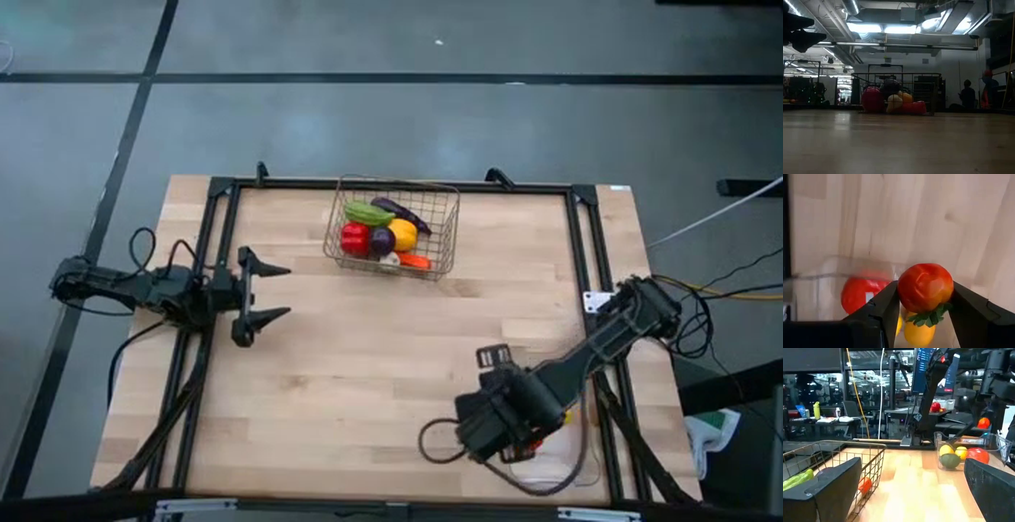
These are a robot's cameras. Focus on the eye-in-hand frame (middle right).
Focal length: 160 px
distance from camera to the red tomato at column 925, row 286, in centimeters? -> 8.4 cm
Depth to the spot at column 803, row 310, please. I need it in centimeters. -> 28.9 cm
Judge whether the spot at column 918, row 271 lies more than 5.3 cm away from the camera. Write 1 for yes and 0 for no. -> 1
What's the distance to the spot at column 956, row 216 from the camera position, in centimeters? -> 26.1 cm
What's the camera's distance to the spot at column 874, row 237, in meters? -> 0.260 m
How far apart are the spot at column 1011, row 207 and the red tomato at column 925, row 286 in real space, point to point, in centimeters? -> 28.0 cm
